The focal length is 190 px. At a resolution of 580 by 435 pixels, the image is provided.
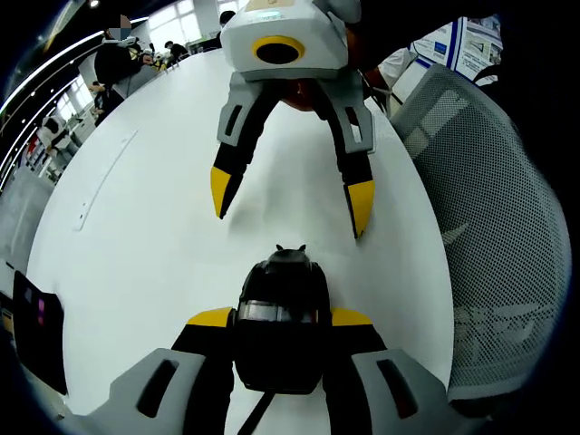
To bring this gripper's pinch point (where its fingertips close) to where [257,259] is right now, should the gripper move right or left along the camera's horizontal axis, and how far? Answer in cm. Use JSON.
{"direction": "left", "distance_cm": 2.9}

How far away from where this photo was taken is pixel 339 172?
0.726 feet

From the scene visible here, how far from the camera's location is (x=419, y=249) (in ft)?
0.546

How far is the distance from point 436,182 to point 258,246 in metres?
0.263

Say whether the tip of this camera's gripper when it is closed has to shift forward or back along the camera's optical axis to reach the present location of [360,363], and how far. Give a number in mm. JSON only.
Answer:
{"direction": "back", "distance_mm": 64}

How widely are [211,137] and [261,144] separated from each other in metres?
0.094

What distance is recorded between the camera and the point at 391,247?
0.566 feet

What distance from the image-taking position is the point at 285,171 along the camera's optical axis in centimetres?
22.6

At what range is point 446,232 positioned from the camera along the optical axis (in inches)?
7.58

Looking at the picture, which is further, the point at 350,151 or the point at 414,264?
the point at 414,264

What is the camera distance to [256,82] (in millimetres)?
117

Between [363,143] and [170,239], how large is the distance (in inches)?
8.33

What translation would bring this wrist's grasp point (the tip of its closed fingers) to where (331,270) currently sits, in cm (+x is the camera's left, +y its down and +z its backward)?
(-3.8, -1.3, -5.1)

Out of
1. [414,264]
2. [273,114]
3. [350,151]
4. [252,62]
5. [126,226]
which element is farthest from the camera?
[273,114]

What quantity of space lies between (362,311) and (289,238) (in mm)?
98

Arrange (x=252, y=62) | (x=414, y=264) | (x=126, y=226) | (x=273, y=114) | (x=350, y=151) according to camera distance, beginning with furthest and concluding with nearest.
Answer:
(x=273, y=114)
(x=126, y=226)
(x=414, y=264)
(x=350, y=151)
(x=252, y=62)

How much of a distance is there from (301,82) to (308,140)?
0.423 feet

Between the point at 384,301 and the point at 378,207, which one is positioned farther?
the point at 378,207

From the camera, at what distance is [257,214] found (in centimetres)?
19.8

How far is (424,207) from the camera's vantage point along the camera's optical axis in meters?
0.189

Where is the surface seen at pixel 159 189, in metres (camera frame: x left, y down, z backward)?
(0.178, -0.044, -0.230)

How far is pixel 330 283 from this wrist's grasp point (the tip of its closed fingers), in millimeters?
59

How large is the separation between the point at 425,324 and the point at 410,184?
0.556 ft

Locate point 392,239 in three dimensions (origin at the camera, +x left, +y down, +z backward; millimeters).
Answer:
(-111, 20, -176)

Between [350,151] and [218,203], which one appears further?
[218,203]

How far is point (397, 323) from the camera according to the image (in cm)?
13.9

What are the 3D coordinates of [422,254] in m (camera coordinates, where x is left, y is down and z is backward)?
(-0.146, 0.036, -0.164)
